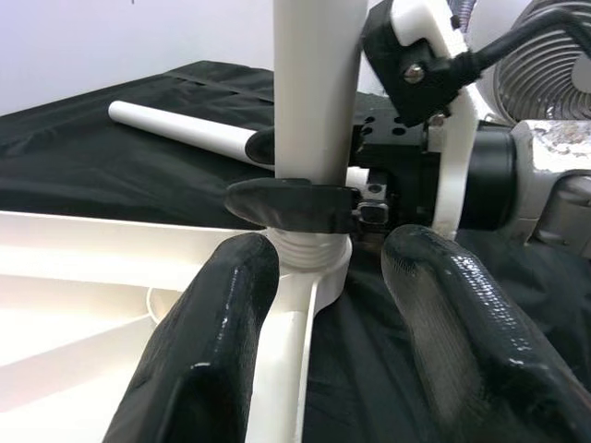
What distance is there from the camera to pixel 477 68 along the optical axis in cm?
13.1

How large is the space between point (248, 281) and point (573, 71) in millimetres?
610

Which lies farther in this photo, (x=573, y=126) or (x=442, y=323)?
(x=573, y=126)

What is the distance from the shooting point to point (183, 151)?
40.7 centimetres

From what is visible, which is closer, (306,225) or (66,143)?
(306,225)

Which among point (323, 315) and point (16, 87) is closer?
point (323, 315)

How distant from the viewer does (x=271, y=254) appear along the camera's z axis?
0.308 ft

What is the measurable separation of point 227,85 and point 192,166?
0.835 feet

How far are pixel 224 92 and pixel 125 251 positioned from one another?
39.2 cm

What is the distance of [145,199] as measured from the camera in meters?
0.33

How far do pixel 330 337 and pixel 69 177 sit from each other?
30.1 centimetres

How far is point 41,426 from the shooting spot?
0.556 feet

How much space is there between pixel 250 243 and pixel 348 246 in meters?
0.14

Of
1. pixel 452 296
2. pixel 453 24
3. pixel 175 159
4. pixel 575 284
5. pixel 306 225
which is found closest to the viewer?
pixel 452 296

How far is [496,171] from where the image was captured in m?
0.17

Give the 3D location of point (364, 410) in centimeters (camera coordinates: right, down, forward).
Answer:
(3.2, 9.4, 18.6)

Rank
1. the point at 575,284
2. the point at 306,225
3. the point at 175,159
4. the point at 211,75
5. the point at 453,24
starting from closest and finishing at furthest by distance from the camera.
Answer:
the point at 453,24, the point at 306,225, the point at 575,284, the point at 175,159, the point at 211,75

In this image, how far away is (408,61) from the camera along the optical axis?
5.33 inches

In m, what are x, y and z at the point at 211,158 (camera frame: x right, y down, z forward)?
(-0.092, -0.064, 0.394)

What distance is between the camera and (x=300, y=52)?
0.15 meters

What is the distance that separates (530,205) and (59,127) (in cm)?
48.7

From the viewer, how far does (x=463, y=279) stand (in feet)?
0.22

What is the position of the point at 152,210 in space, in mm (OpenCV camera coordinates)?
(-125, -7, 322)
